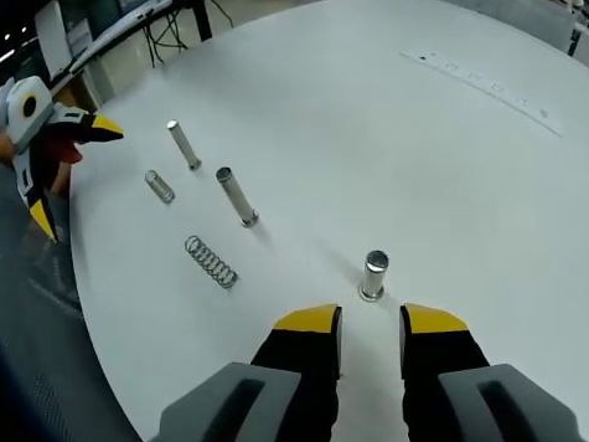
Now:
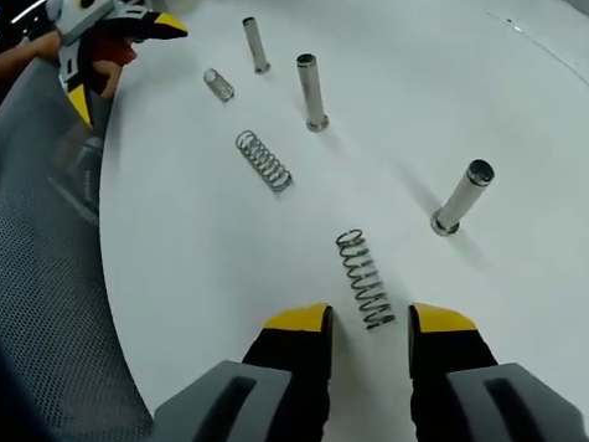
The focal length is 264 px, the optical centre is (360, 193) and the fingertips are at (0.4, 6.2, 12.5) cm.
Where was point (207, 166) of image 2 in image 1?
[165, 270]
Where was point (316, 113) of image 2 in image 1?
[245, 212]
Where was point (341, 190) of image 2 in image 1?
[278, 278]
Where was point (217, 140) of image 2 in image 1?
[167, 242]
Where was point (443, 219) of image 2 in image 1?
[366, 290]
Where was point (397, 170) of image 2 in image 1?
[324, 252]
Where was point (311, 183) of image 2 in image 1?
[253, 276]
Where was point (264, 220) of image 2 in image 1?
[222, 313]
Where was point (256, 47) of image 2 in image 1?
[184, 148]
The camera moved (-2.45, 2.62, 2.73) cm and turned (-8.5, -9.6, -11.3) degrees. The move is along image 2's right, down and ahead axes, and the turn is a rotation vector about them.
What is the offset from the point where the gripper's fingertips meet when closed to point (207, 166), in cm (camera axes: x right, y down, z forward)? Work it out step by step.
Same point in image 1: (165, 270)
Lens distortion: too large to triangulate
Depth by eye: about 17.2 cm
Right of the camera: about -11.4 cm
Down from the camera: about -2.0 cm
Offset = (right, down, depth) - fingertips = (-11.4, -2.0, 17.2) - (0.4, 6.2, 12.5) = (-11.8, -8.2, 4.7) cm
If I closed now, would that point be between the fingertips? no
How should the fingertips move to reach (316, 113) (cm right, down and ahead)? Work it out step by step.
Same point in image 1: (245, 212)
Lens distortion: too large to triangulate
Depth by eye: about 17.4 cm
Right of the camera: about -3.0 cm
Down from the camera: about -5.5 cm
Offset = (right, down, depth) - fingertips = (-3.0, -5.5, 17.4) - (0.4, 6.2, 12.5) = (-3.4, -11.7, 4.9) cm
If I closed now, would that point be between the fingertips? no
